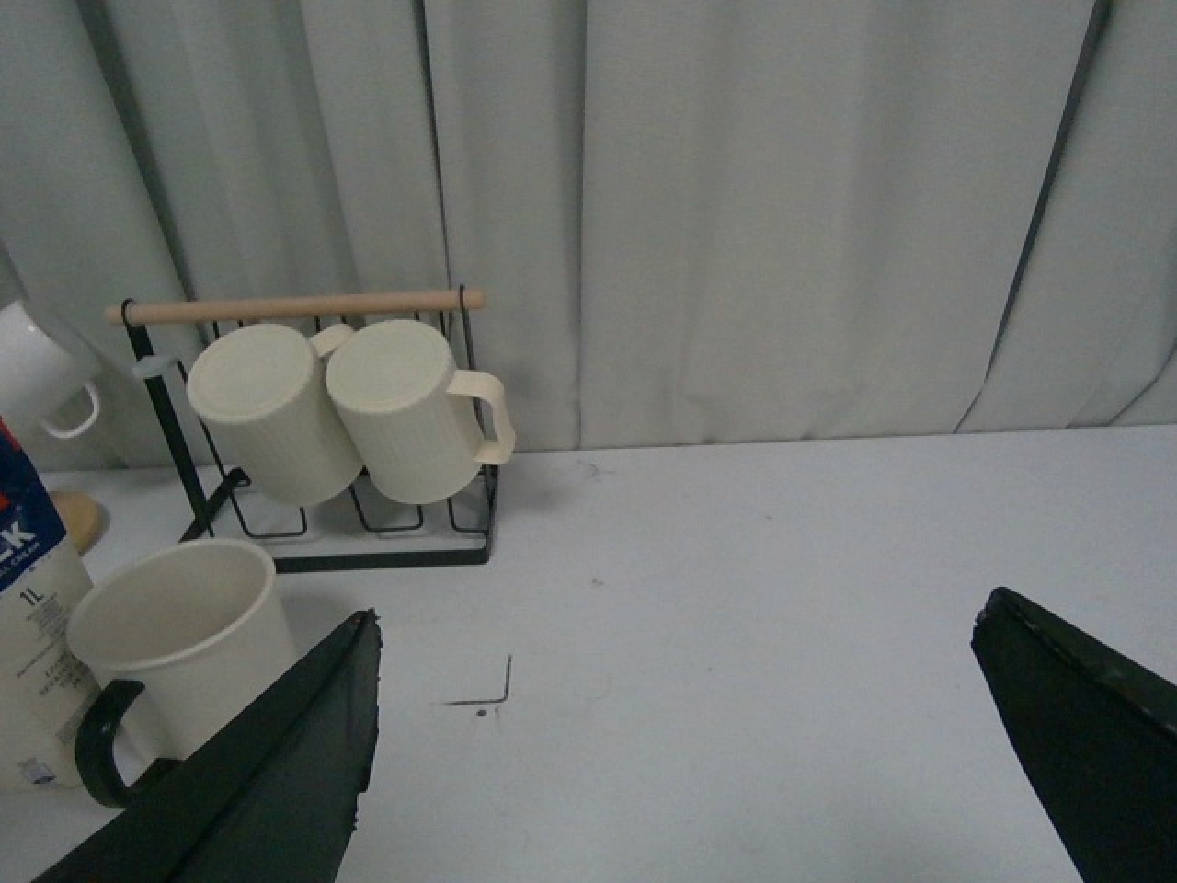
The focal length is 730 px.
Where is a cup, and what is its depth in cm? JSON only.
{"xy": [401, 396], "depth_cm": 41.8}
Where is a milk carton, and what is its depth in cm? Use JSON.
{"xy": [46, 688], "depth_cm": 35.2}
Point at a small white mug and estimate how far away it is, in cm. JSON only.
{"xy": [46, 363], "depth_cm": 48.2}
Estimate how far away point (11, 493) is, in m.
0.325
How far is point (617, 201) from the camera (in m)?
0.497
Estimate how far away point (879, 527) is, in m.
0.545
